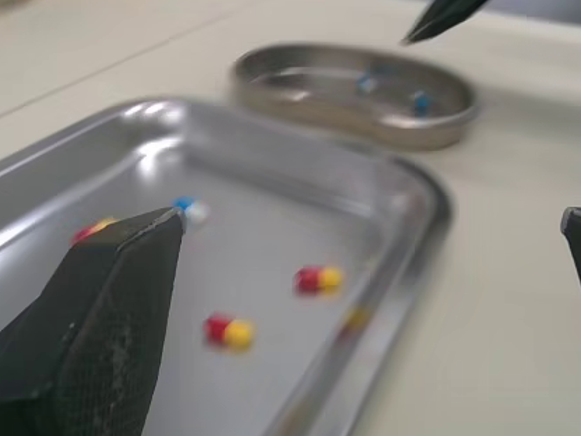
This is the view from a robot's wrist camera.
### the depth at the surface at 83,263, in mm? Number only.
75

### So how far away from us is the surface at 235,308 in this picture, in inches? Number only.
9.1

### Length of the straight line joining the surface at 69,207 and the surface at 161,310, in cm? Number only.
21.6

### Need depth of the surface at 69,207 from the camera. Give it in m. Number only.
0.287

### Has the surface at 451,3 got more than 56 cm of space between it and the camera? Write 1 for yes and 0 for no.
0

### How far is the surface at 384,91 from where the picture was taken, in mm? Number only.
397

